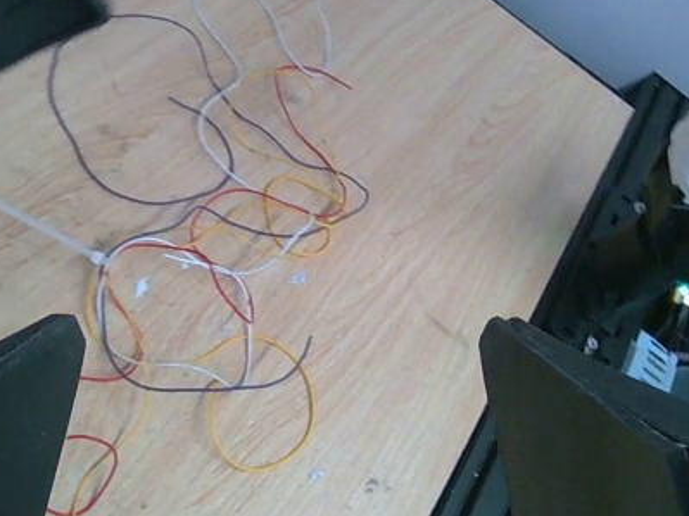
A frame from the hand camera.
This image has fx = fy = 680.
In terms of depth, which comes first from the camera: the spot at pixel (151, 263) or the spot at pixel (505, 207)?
the spot at pixel (151, 263)

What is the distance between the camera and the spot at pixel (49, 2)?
32 cm

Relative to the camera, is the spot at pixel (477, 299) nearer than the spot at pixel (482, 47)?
yes

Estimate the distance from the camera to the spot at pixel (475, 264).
58 cm

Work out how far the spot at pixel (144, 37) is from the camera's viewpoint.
55 cm

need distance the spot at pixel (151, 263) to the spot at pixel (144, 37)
21 cm

